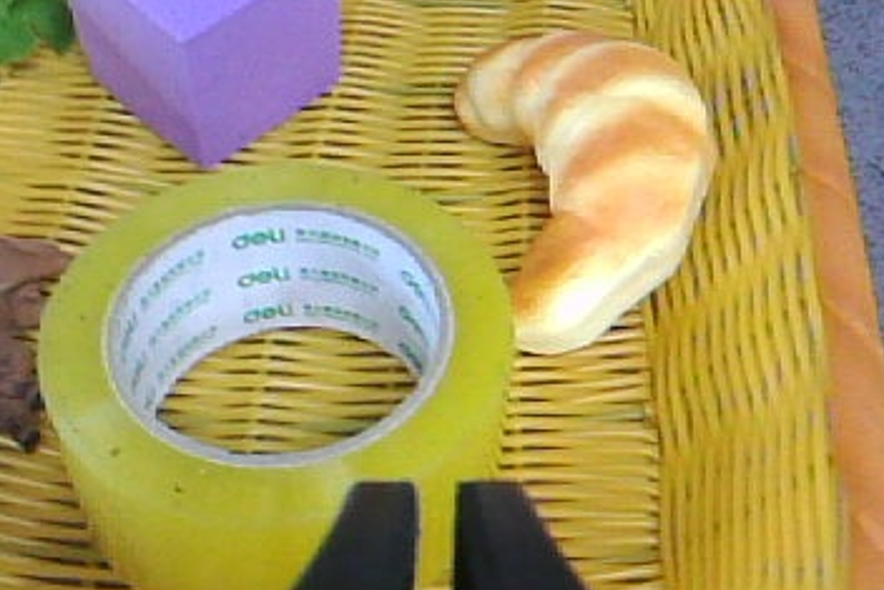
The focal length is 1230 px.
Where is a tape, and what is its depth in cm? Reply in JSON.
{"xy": [232, 257], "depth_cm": 32.2}
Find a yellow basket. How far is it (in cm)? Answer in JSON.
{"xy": [706, 460], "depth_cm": 30.1}
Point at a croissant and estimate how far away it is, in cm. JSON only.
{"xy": [611, 114], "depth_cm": 33.4}
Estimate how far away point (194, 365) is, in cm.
33.9
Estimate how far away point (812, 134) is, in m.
0.320
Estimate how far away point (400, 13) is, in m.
0.439
